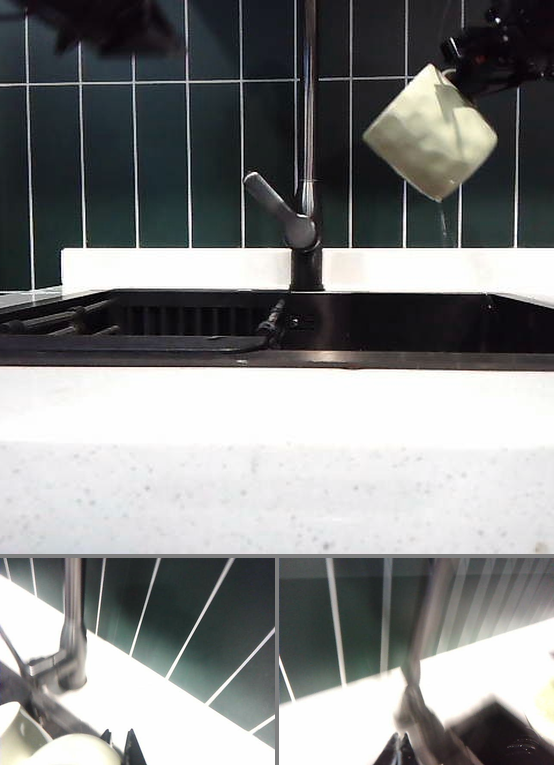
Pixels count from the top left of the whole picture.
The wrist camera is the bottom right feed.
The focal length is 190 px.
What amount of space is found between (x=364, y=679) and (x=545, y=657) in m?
0.66

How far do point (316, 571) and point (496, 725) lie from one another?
46.8 centimetres

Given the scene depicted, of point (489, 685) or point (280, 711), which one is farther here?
point (489, 685)

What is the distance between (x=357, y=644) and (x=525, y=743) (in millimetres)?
406

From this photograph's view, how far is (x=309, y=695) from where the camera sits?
307 mm

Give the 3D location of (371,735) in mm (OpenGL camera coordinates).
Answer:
(-92, -136, -366)

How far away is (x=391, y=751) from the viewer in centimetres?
8.1

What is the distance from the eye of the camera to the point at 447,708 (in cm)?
45.1

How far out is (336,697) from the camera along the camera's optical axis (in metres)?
0.34

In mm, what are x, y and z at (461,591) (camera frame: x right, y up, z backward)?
(83, 141, -391)

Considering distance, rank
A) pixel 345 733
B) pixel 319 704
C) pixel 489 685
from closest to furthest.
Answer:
pixel 319 704 < pixel 345 733 < pixel 489 685

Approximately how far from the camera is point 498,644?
61.1 cm

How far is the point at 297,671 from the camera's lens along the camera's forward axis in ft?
0.89

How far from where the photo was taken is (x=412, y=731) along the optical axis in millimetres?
382

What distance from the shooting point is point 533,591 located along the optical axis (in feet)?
1.80

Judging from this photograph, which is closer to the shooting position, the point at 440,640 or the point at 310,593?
the point at 310,593

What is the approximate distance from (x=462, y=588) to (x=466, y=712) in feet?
0.87
